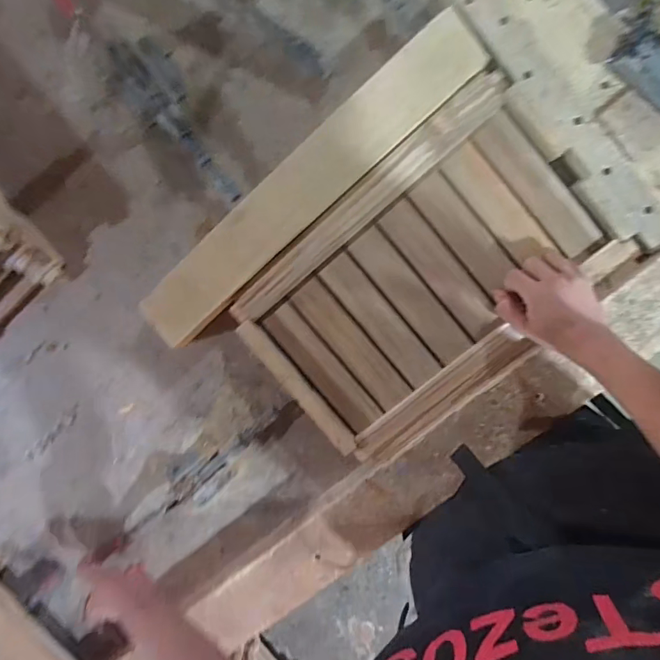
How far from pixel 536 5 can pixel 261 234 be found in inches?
16.47

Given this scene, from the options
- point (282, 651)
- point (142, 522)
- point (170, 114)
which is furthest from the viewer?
point (282, 651)

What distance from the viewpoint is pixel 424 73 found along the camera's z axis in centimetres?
51.4

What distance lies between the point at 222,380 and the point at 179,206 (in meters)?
0.26

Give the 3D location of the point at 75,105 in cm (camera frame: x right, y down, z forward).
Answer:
(-36.9, -32.5, 63.2)

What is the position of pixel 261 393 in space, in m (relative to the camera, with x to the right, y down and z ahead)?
(-0.103, 0.095, 0.650)

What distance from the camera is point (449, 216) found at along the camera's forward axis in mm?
563

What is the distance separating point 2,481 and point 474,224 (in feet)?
2.74

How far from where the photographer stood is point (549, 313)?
0.50m

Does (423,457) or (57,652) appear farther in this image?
(57,652)

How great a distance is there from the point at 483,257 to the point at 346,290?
183 mm

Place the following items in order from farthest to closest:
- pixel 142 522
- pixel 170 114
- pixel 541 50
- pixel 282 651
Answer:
1. pixel 282 651
2. pixel 142 522
3. pixel 170 114
4. pixel 541 50

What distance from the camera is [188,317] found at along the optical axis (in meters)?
0.58

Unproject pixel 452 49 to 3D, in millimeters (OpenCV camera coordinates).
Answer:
(143, -329, 511)

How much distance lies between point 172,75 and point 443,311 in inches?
19.28

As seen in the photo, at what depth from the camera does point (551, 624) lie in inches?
9.78

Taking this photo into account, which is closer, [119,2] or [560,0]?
[560,0]

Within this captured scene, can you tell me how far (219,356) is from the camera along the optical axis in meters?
0.64

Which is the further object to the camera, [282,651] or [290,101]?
[282,651]

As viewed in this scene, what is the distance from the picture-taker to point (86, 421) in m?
0.68

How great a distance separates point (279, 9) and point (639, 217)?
1.704 ft

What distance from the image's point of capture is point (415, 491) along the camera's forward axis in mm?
595

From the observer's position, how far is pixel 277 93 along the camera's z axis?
576 millimetres
